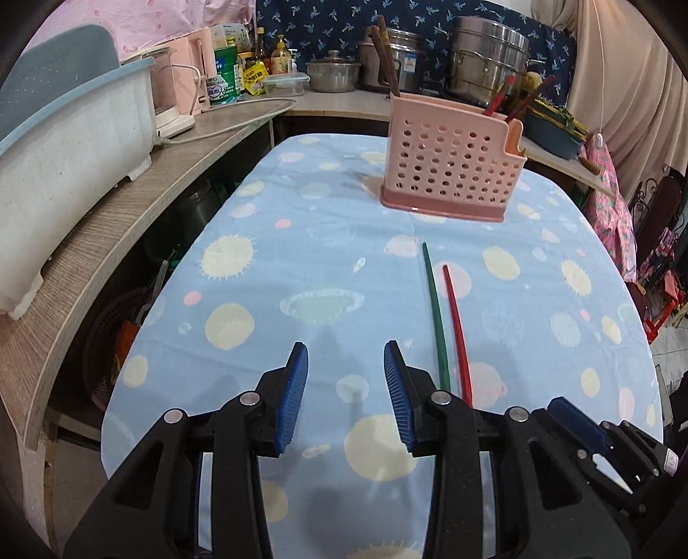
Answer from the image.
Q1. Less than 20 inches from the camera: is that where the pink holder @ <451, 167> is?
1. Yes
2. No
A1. 1

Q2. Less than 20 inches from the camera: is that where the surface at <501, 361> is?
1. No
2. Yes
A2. 2

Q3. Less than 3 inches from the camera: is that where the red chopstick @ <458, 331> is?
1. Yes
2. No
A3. 2

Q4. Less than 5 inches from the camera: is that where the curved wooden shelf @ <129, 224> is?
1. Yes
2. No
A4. 2

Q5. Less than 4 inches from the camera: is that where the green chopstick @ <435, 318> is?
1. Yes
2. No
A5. 2

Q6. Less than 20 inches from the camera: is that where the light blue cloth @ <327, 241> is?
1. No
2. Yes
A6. 2

